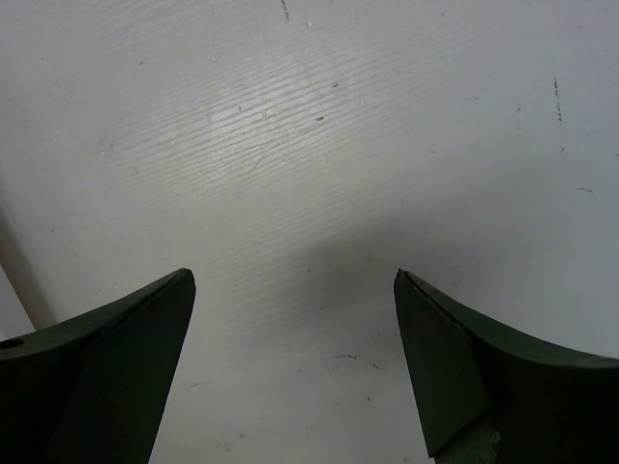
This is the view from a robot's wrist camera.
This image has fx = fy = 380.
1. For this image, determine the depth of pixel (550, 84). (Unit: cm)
Somewhere near 22.3 cm.
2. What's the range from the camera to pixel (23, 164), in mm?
Its depth is about 256 mm.
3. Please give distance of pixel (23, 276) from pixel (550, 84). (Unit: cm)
Best guess: 37.4 cm.
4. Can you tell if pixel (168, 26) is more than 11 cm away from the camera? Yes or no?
yes
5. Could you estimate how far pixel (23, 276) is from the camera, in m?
Estimated at 0.272 m.
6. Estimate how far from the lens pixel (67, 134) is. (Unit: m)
Around 0.250 m.
